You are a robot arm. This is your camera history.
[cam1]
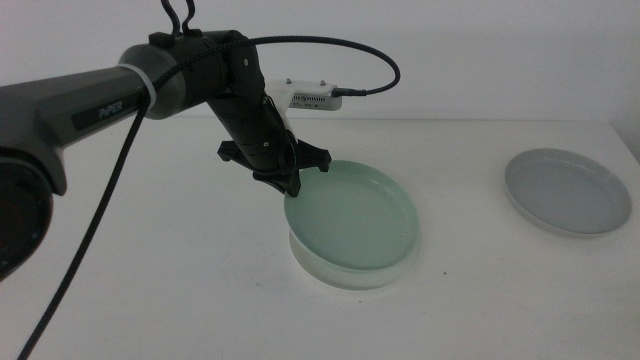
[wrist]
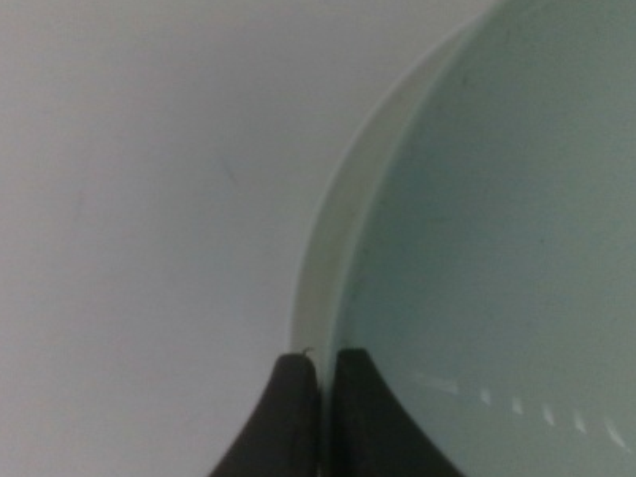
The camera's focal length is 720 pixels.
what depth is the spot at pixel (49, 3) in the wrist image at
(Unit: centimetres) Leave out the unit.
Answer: 17.6
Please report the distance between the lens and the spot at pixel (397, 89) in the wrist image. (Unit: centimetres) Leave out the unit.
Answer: 19.4
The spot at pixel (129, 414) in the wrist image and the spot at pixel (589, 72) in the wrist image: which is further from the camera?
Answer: spot at pixel (129, 414) in the wrist image
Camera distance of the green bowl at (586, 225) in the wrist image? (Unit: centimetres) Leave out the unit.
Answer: 15.3
